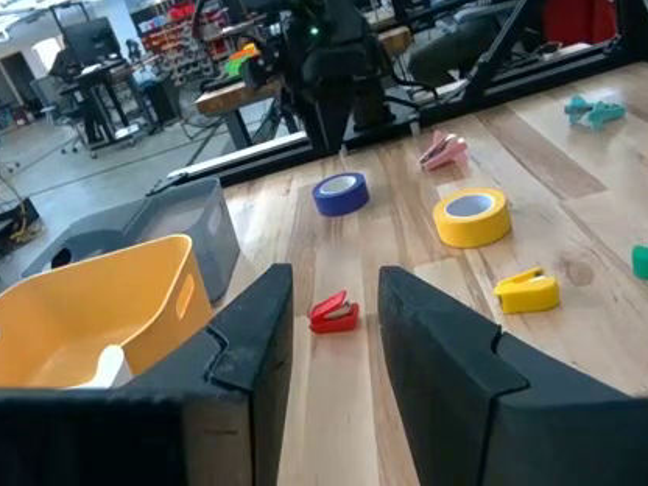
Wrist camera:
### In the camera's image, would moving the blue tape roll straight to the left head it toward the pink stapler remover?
No

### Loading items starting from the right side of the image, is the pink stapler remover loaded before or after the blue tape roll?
Before

